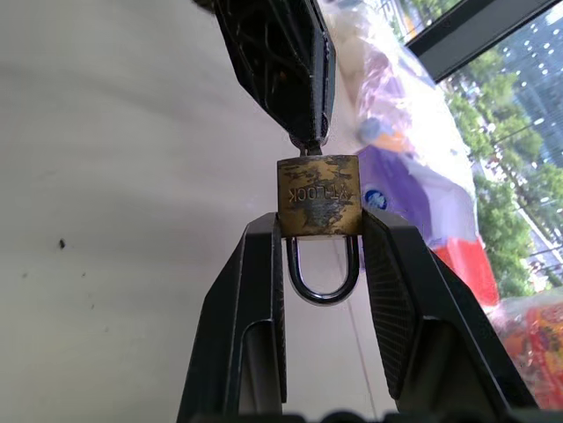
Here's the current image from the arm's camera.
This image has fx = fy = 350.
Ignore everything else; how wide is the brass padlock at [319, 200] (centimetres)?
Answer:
2.3 cm
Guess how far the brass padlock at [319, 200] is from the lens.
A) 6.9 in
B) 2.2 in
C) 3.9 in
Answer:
C) 3.9 in
